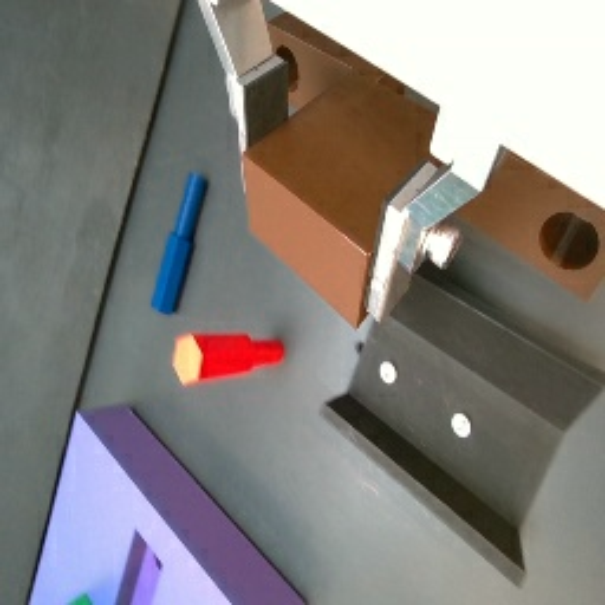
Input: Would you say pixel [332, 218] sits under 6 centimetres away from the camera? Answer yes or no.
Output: No.
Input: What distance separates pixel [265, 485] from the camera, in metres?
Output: 0.303 metres.
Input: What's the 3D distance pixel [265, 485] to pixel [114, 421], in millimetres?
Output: 154 millimetres.
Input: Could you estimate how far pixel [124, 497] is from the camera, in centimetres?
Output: 30.1 centimetres.
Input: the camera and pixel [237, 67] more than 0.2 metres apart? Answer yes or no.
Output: No.
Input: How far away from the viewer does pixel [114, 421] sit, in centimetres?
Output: 34.5 centimetres.
